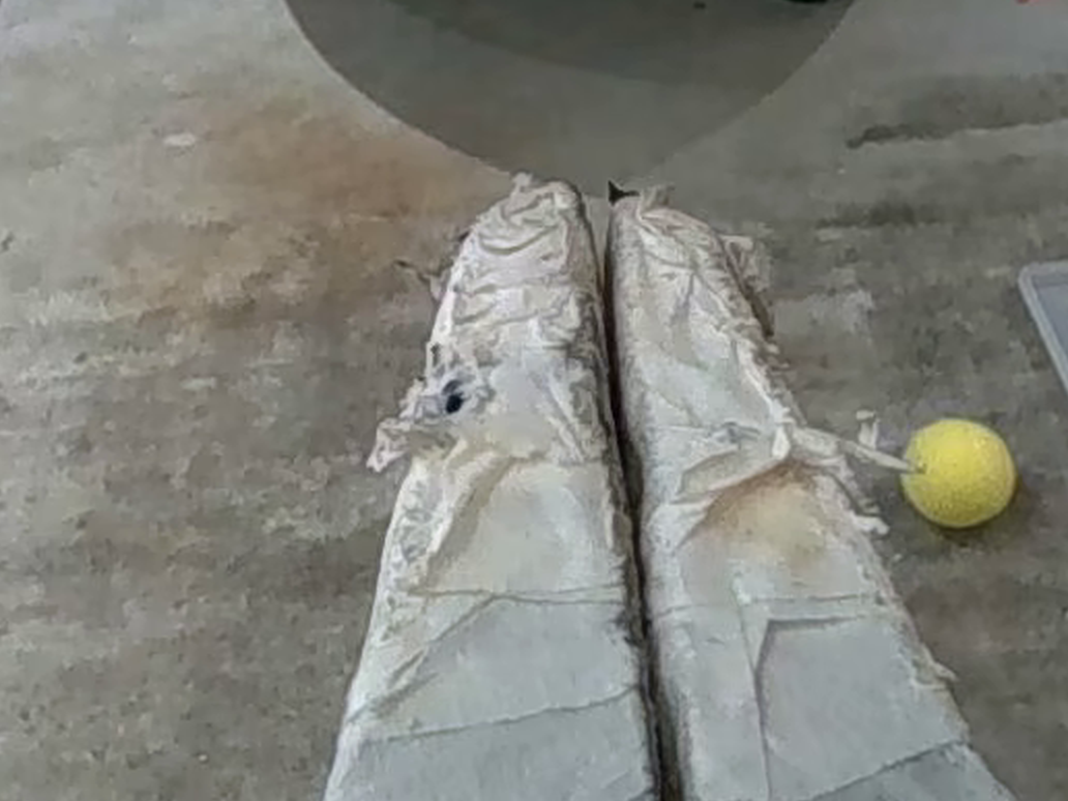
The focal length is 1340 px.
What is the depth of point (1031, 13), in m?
1.139
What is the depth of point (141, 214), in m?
1.115
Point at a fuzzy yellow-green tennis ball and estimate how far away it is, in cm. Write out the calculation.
Location: (959, 481)
Edges: (903, 475), (1015, 475)
Apparent size = 1015 - 903 = 112 px
Real size ≈ 6.4 cm
Depth = focal length × real size / apparent size = 1340 × 6.4 / 112 = 76.6 cm
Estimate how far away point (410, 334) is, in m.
0.980
